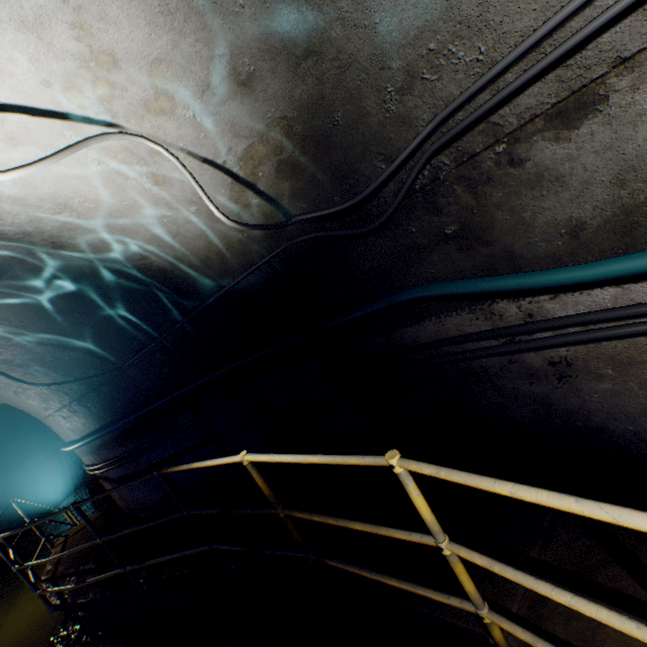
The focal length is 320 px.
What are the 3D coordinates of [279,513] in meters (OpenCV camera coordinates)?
(-0.33, 1.43, 2.44)

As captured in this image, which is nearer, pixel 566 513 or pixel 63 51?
pixel 63 51

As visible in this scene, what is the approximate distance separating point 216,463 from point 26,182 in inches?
97.3

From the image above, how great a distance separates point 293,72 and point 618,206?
1.77 m

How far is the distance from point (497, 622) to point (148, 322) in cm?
414

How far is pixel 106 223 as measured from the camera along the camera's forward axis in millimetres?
2836

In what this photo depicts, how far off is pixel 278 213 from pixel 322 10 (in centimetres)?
130

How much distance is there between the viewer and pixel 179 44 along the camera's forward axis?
163cm

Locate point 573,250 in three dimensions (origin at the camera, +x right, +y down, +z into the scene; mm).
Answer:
(1369, -401, 1771)

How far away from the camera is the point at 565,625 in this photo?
1624mm

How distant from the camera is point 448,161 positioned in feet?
6.16

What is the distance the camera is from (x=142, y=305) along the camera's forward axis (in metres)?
3.84

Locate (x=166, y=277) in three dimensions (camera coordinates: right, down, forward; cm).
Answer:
(-169, -50, 349)

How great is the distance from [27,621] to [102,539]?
5.51 metres

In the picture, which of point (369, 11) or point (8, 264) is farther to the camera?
point (8, 264)

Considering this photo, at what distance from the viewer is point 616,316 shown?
5.65 feet

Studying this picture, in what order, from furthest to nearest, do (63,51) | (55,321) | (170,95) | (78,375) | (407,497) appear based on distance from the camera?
(78,375) → (55,321) → (407,497) → (170,95) → (63,51)

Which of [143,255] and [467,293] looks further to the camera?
[143,255]

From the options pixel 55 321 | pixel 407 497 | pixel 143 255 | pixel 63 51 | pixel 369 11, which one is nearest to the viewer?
pixel 369 11

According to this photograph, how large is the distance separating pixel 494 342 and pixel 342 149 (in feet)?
5.62

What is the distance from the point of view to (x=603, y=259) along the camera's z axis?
1708 millimetres

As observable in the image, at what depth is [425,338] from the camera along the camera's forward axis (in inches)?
106

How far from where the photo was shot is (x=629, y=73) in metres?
1.28
